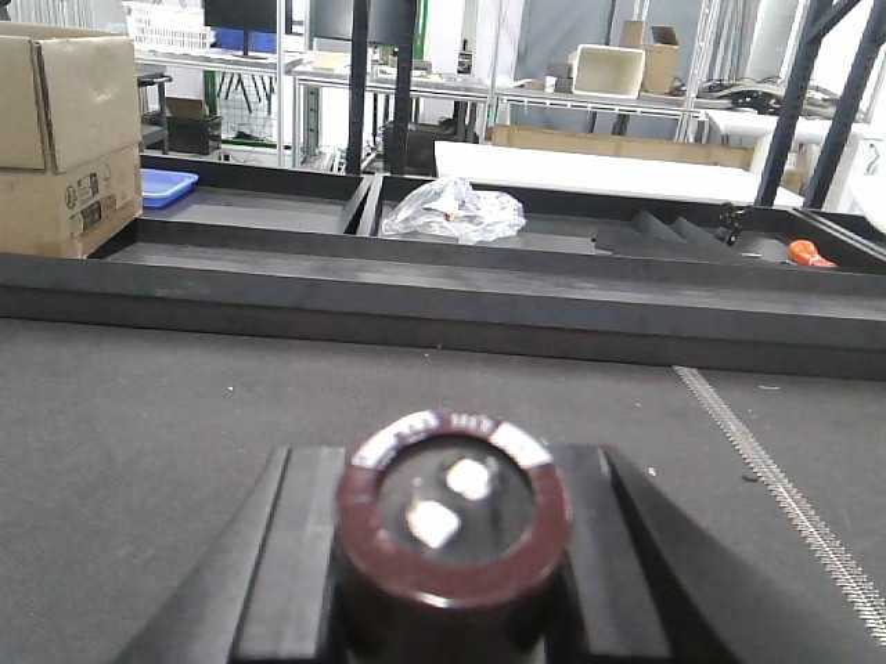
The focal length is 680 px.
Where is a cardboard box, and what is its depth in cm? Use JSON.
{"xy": [69, 93], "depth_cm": 74.2}
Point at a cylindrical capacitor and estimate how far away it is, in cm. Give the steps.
Location: (453, 505)
Edges: (337, 537), (568, 537)
Size in the image = 568 - 337 = 231 px
Actual size: about 2.8 cm
Distance from the camera = focal length * actual size / size in the image = 680 * 2.8 / 231 = 8.2 cm
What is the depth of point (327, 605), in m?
0.08
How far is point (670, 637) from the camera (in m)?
0.08
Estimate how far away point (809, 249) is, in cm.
148.9
